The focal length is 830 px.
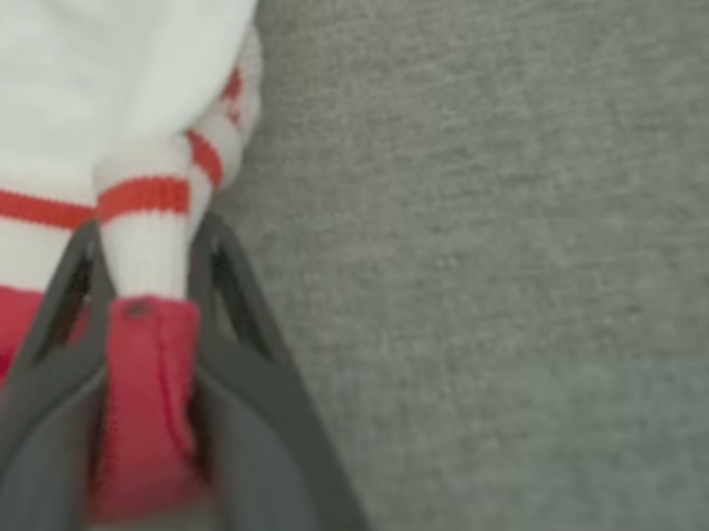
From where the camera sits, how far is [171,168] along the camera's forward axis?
0.10 m

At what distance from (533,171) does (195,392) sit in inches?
2.07

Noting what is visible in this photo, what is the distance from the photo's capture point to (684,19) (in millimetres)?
115

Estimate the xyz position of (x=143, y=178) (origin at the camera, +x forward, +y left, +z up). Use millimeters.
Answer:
(94, 24, 10)

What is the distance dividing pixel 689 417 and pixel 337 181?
4.5cm

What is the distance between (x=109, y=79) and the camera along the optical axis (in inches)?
4.40

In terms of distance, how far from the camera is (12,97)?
111mm

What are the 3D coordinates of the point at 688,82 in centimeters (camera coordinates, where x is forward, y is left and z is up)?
(11.1, -3.9, 2.2)

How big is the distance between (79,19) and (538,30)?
6.3cm

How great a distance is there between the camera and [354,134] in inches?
4.39

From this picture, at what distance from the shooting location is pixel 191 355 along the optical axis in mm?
79

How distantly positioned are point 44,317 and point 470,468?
48 millimetres

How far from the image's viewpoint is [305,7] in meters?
0.12

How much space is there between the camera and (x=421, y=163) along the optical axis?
109mm

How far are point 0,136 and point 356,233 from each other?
51 mm

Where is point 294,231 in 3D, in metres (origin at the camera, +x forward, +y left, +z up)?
(0.107, 0.007, 0.004)

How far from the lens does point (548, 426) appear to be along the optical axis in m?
0.10
